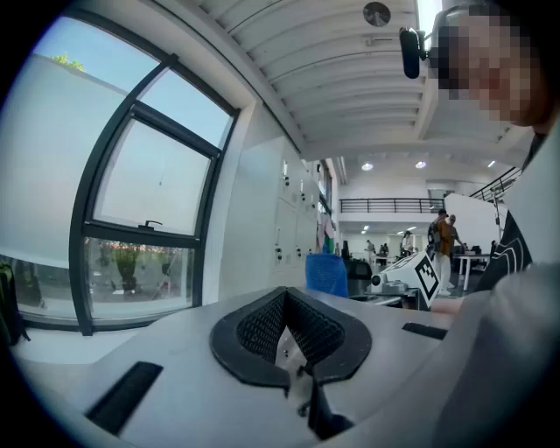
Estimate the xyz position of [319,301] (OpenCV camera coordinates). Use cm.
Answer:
(2.5, 5.4, 8.1)

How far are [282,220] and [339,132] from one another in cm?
198.3

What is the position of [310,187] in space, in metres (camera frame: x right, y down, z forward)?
(0.294, -0.387, 1.415)

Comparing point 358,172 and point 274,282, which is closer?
point 274,282

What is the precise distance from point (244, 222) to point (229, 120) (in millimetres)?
1315

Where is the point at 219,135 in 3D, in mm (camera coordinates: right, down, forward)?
(-688, -940, 1185)

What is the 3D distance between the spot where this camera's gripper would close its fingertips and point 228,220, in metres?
0.94

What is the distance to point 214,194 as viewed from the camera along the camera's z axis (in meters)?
1.11

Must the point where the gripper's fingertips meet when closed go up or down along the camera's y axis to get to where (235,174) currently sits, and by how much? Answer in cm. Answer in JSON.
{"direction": "up", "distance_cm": 44.7}

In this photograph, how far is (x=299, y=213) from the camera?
116.9 centimetres

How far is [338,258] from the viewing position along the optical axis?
0.509 feet

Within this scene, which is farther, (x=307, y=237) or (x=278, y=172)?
(x=307, y=237)

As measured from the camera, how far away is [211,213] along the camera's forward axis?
1.09 m

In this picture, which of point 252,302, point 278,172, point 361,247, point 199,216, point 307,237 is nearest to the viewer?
point 252,302

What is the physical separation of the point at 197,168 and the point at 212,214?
44.7 centimetres

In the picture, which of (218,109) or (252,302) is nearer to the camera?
(252,302)

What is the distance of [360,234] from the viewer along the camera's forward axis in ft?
14.66

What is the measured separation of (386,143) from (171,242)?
2.92 m

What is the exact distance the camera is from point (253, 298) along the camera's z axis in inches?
3.32

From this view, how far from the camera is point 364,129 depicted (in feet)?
5.35

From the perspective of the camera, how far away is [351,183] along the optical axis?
456.7cm

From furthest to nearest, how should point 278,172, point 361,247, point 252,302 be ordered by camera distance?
point 361,247 > point 278,172 > point 252,302

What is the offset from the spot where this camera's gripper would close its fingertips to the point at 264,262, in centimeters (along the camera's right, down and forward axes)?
(-11.6, 17.3, 63.0)

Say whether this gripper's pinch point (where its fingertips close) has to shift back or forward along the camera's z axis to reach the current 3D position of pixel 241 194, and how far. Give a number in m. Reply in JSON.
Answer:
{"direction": "forward", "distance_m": 0.817}

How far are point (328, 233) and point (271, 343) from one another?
8.435 ft

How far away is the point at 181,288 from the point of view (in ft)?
3.18

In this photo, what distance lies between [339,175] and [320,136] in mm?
2820
